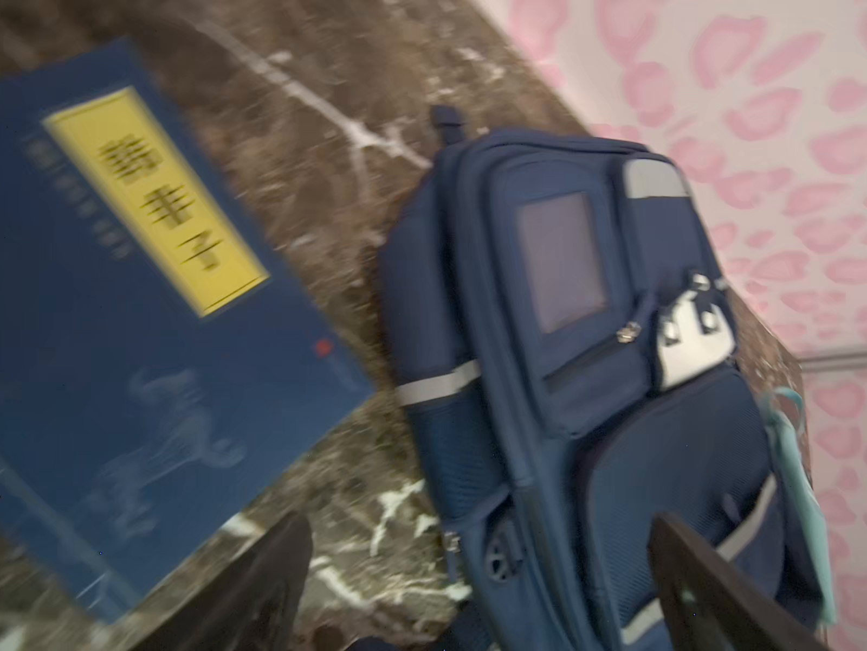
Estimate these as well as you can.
- If someone said the camera shows the blue book on the gripper's right, would you disagree or agree? Format: JSON
- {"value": "disagree"}
- Is a rightward sweep from the image centre the one that risks meeting the blue book? Format: JSON
- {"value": "no"}
